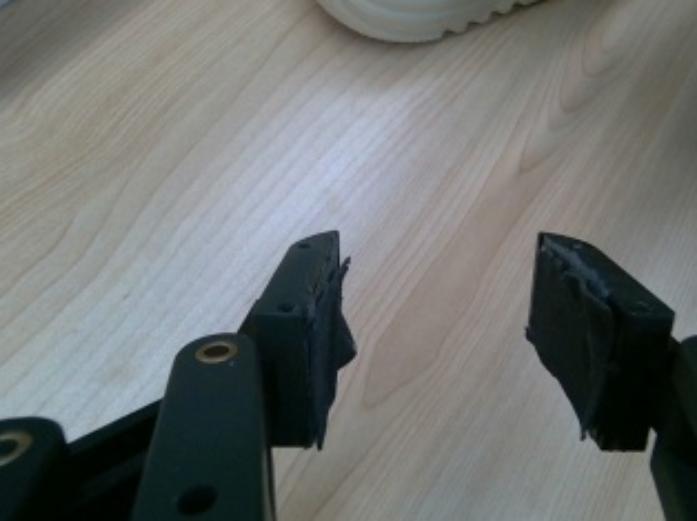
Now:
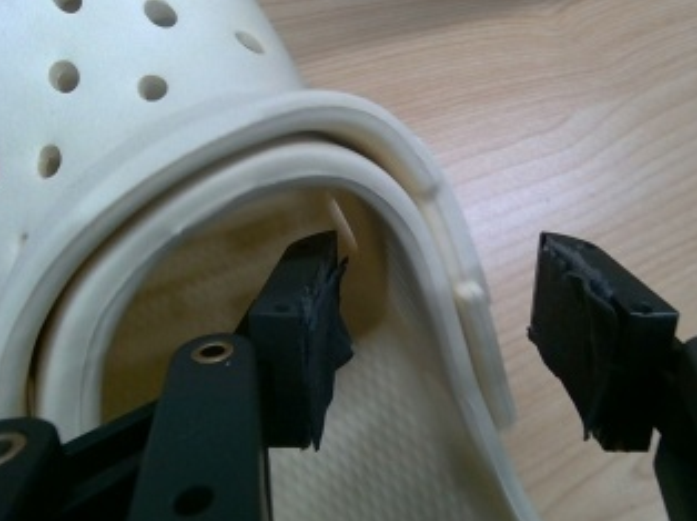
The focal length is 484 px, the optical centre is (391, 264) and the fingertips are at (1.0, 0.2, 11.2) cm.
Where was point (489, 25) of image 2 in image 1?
out of view
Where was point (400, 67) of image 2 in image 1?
out of view
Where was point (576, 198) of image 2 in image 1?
[106, 310]
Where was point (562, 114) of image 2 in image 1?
[61, 224]
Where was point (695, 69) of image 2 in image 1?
[202, 98]
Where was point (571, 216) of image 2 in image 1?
[105, 334]
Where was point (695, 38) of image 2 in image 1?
[191, 65]
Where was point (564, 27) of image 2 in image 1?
[33, 123]
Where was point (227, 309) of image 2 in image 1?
out of view
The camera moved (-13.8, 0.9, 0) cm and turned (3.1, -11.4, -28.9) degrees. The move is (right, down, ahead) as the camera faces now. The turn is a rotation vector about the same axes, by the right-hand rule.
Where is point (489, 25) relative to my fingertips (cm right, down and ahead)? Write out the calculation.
In image 1: out of view, so can't triangulate
Depth by eye ~ 20.7 cm
Right of the camera = (x - centre x) * depth / focal length = (489 - 391) * 20.7 / 484 = 4.2 cm
Down from the camera = (y - centre y) * depth / focal length = (25 - 264) * 20.7 / 484 = -10.2 cm
Offset = (right, down, depth) - fingertips = (4.2, -10.2, 20.7) - (1.0, 0.2, 11.2) = (3.2, -10.4, 9.5) cm
Would closing now pinch that exact spot? no
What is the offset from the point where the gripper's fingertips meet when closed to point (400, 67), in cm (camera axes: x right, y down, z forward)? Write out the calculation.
In image 1: out of view, so can't triangulate
Depth by eye ~ 19.4 cm
Right of the camera = (x - centre x) * depth / focal length = (400 - 391) * 19.4 / 484 = 0.4 cm
Down from the camera = (y - centre y) * depth / focal length = (67 - 264) * 19.4 / 484 = -7.9 cm
Offset = (right, down, depth) - fingertips = (0.4, -7.9, 19.4) - (1.0, 0.2, 11.2) = (-0.6, -8.1, 8.2) cm
Would closing now pinch that exact spot? no
